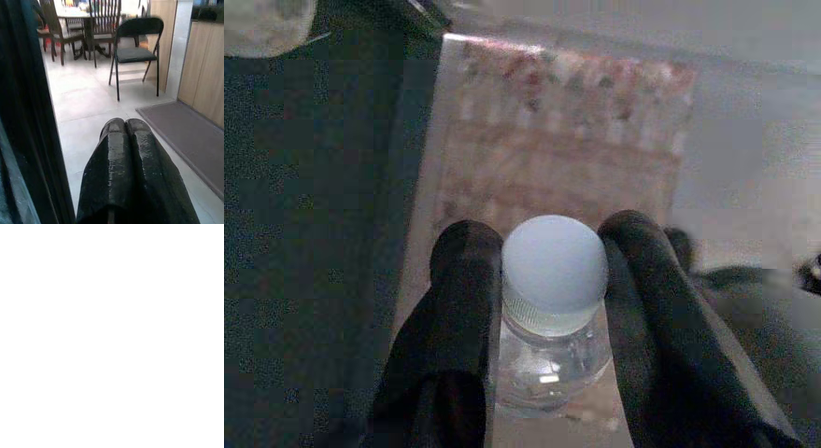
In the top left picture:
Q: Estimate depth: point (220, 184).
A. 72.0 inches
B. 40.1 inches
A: B. 40.1 inches
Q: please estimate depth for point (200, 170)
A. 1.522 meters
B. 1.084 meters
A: B. 1.084 meters
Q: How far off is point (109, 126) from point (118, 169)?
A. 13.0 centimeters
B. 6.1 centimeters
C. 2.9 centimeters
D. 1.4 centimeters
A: C. 2.9 centimeters
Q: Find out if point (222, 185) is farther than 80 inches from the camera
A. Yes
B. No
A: B. No
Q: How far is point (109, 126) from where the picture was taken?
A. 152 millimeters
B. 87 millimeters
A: B. 87 millimeters
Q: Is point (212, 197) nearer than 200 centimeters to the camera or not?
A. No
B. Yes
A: B. Yes
